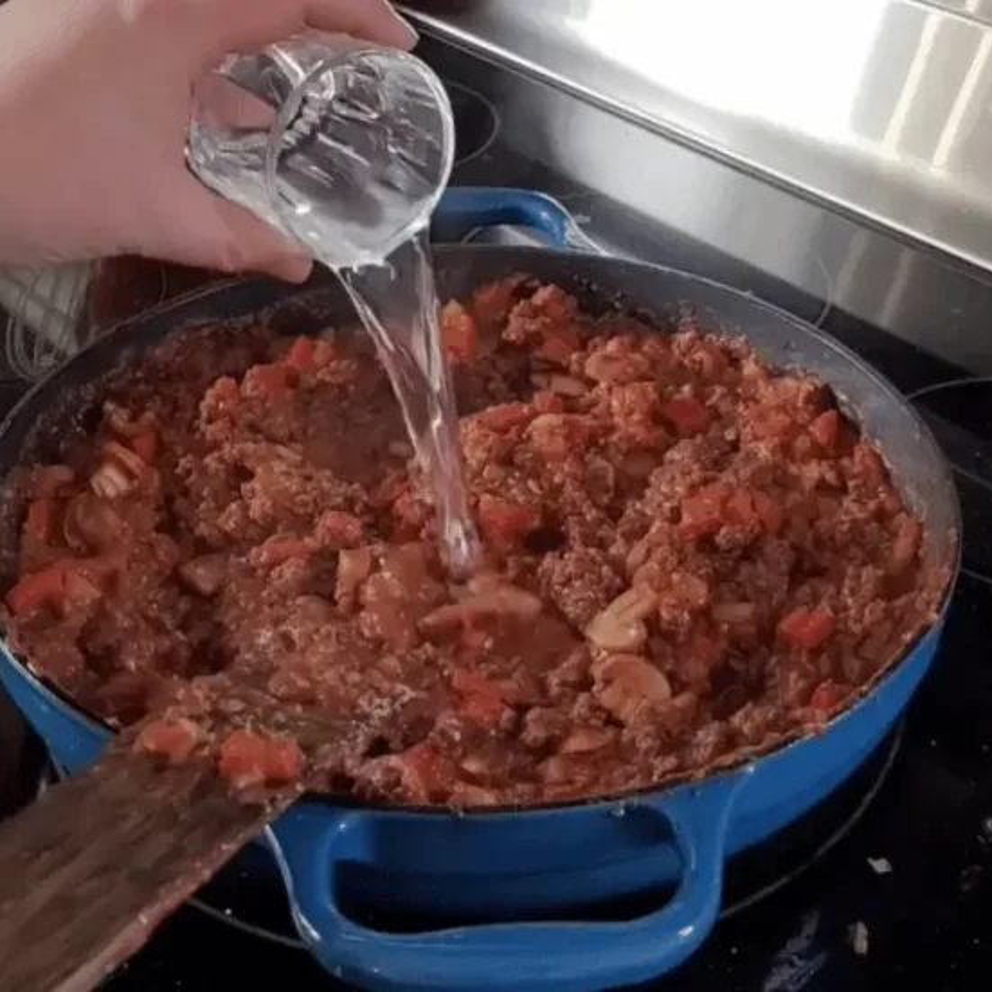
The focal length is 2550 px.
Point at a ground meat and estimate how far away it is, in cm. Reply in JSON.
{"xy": [577, 582], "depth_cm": 72.6}
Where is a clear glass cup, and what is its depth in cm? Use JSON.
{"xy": [326, 143], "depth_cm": 75.6}
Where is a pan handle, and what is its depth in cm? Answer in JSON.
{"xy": [506, 211], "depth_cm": 87.6}
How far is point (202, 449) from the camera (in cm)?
79.0
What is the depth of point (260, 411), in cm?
80.0
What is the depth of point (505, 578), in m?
0.732
